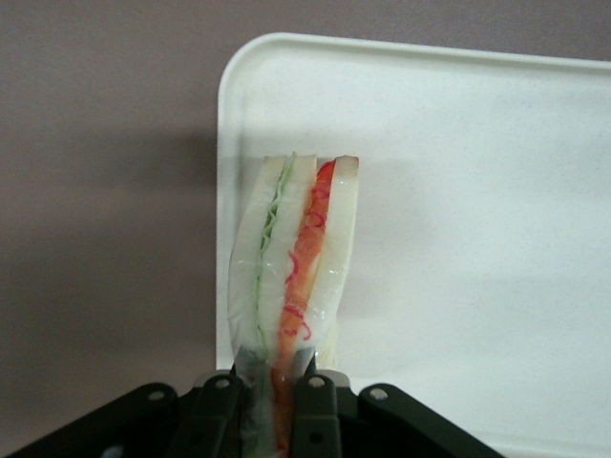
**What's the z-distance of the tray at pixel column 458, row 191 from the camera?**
about 21.4 cm

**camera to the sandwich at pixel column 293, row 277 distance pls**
about 14.0 cm

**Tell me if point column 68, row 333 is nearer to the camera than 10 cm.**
no

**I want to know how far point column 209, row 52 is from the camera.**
about 19.9 cm

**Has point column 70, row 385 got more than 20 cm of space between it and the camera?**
yes

